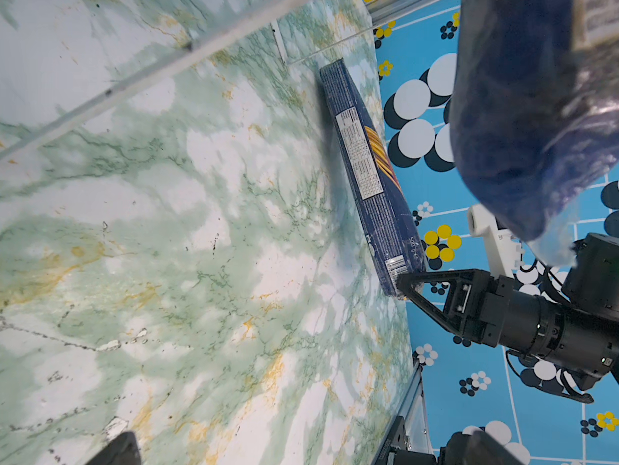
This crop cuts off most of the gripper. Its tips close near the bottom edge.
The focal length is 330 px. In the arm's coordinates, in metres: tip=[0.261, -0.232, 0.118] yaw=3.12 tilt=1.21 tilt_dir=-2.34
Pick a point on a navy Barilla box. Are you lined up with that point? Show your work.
Navy Barilla box: pixel (371, 175)
Where the gripper would land if lowered vertically: (78, 421)
Error right in the picture ≈ 0.243 m
Error up in the picture ≈ 0.211 m
Picture right, in the arm's axes = (cos(yaw), sin(yaw)) = (cos(3.12), sin(3.12)) = (-1.000, 0.022)
Picture up, in the arm's axes = (-sin(yaw), cos(yaw)) = (-0.022, -1.000)
Move = error right × picture right + error up × picture up = 0.243 × (-1.000, 0.022) + 0.211 × (-0.022, -1.000) = (-0.248, -0.206) m
Goal = tip + move = (0.261, -0.232) + (-0.248, -0.206) = (0.013, -0.438) m
Length of the move = √((-0.248)² + (-0.206)²) = 0.322 m
Lined up (within 0.02 m)? 0.322 ≥ 0.02, so no
